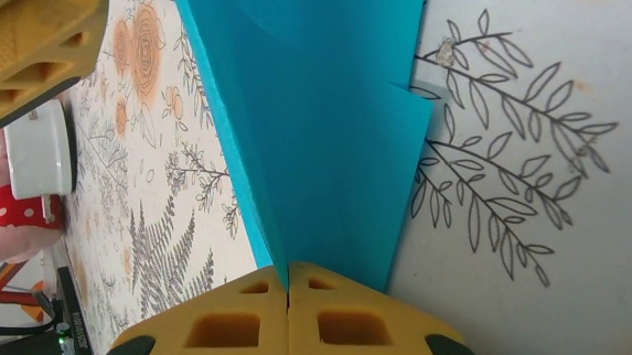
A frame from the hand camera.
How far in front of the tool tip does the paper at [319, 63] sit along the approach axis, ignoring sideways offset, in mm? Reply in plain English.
The gripper's remaining advance to be level with the paper at [319, 63] is 8mm.
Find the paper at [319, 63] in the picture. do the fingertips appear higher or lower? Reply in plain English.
In the picture, the fingertips appear lower than the paper at [319, 63].
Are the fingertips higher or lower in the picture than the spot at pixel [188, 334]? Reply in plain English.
The fingertips are higher in the picture.
